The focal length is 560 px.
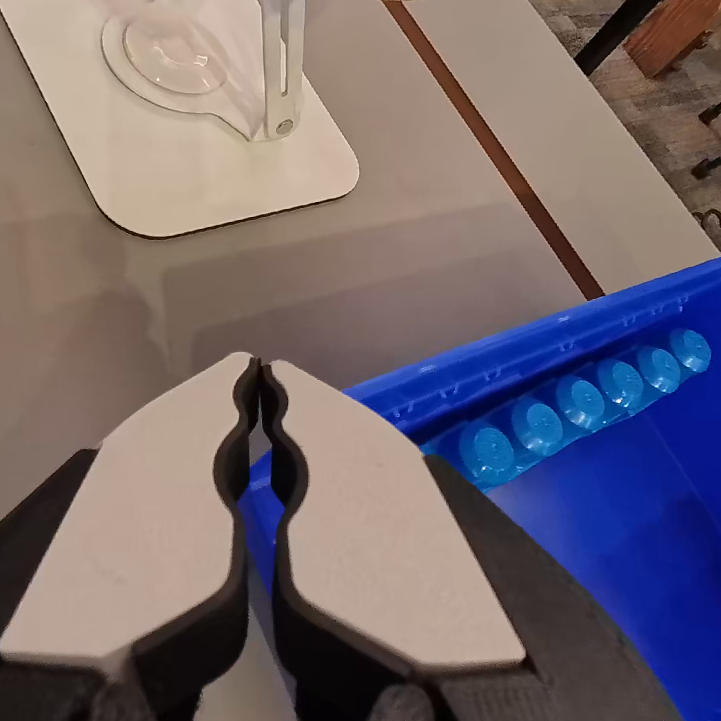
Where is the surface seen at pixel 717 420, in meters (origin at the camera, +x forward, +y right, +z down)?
(0.357, 0.194, 0.037)

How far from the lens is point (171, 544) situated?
0.07 meters

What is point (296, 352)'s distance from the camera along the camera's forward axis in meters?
0.29

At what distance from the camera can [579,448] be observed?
13.56 inches

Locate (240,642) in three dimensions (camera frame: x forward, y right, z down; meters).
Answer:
(0.073, -0.017, 0.040)

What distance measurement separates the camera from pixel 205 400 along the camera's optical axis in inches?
4.15

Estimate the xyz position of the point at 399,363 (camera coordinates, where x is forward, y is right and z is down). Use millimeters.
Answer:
(315, 16, 4)

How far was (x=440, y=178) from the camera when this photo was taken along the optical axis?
1.315 ft

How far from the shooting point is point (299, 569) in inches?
2.88

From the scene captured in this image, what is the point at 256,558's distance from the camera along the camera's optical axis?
0.20 meters

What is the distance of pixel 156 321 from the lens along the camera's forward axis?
256mm

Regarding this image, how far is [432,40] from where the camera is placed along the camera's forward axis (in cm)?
47.1
